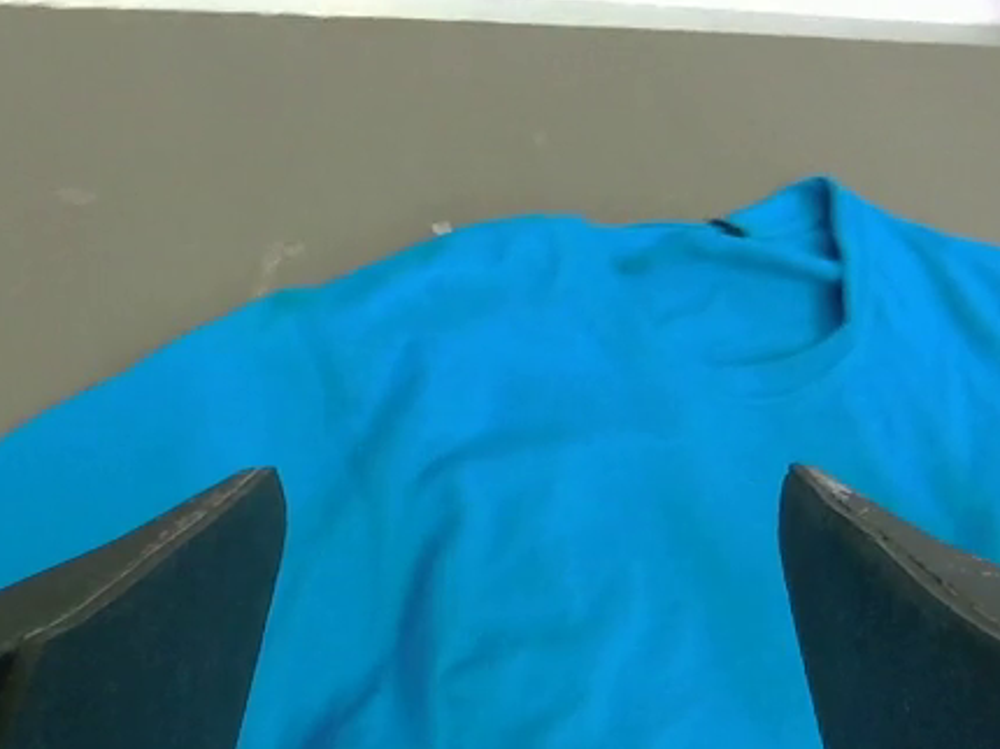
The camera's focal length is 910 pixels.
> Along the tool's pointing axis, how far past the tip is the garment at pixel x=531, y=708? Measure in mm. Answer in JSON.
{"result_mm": 24}
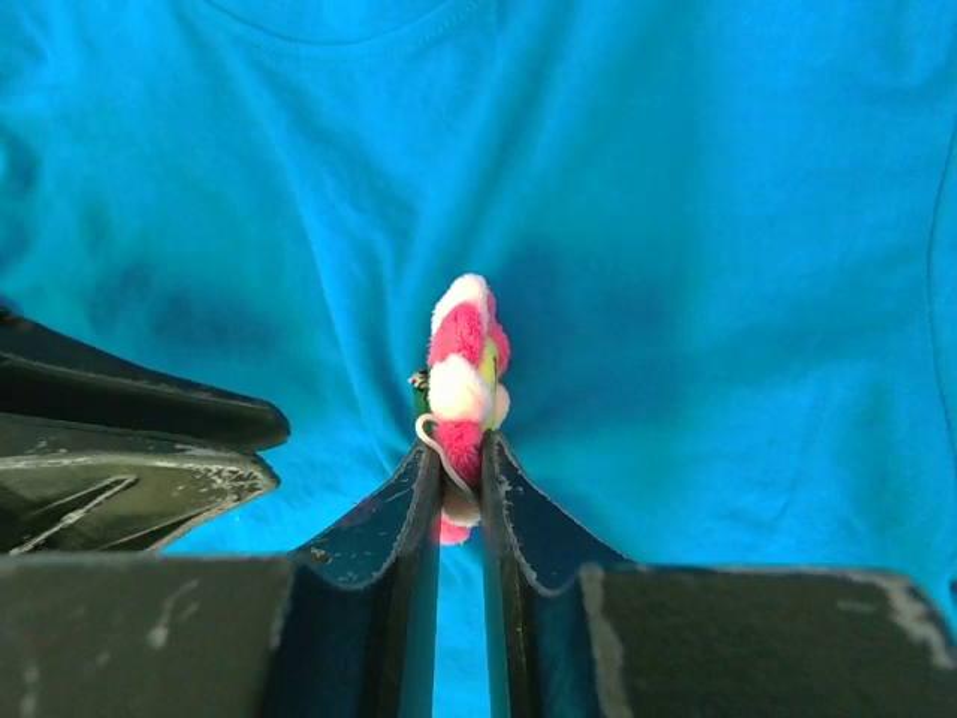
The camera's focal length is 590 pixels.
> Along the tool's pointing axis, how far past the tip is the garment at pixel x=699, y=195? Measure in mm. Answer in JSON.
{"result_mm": 43}
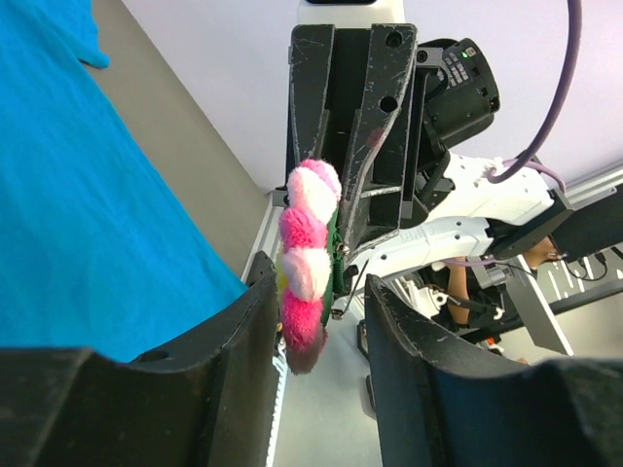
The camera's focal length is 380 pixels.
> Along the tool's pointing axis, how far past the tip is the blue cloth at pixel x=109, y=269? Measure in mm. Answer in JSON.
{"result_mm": 116}
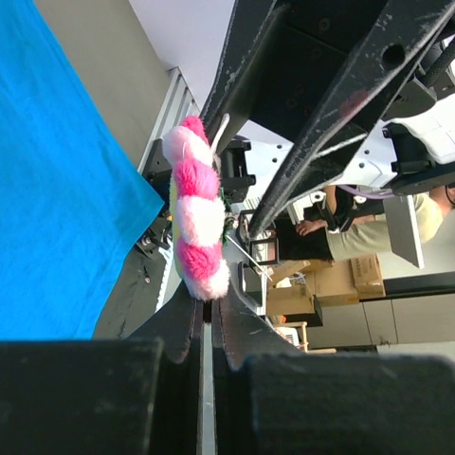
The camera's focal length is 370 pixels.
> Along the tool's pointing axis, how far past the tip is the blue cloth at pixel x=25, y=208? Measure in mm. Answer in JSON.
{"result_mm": 146}
